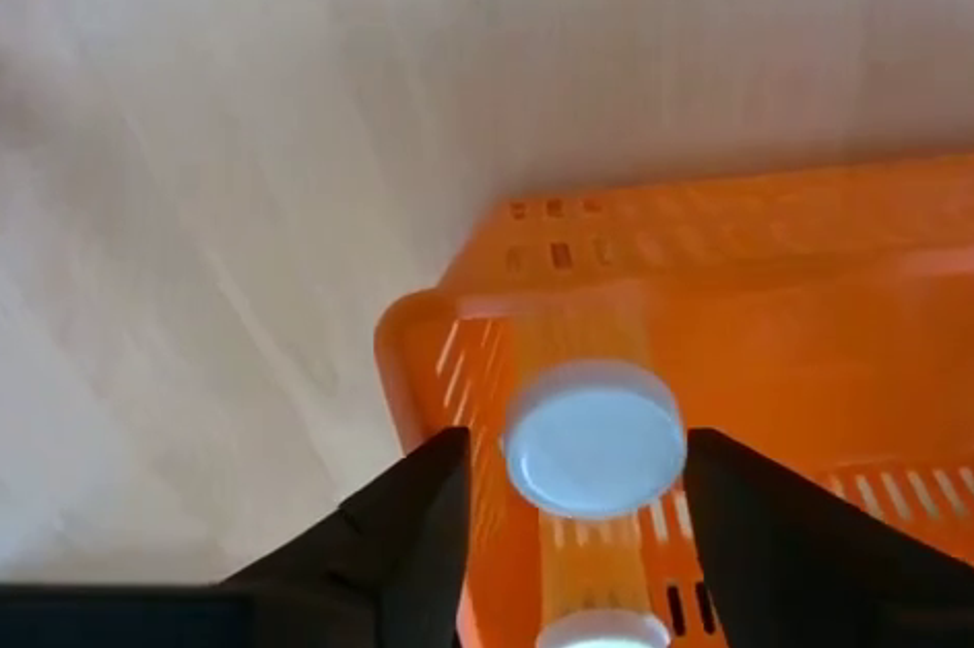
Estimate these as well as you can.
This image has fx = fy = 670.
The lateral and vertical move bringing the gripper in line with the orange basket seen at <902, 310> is 3.2 inches to the right and 0.3 inches up.
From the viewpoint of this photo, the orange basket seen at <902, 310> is 6.2 inches away.
